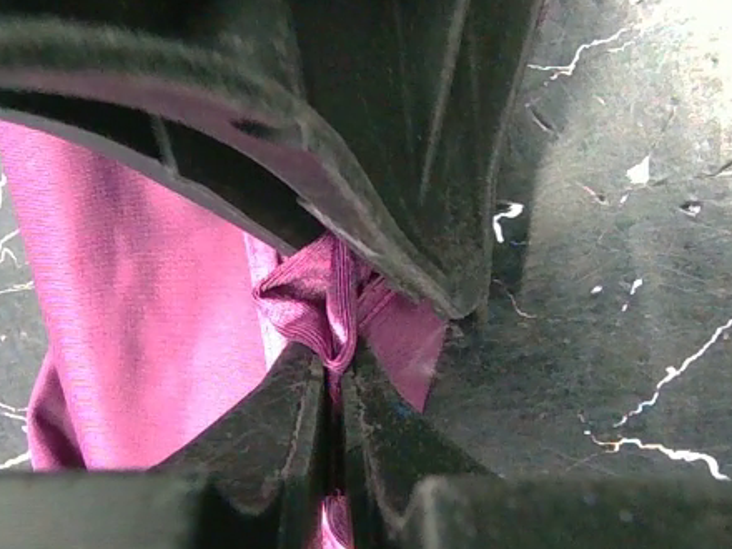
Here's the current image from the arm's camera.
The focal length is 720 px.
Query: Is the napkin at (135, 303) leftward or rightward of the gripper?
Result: Left
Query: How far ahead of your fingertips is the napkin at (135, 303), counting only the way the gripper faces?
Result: Approximately 2.8 centimetres
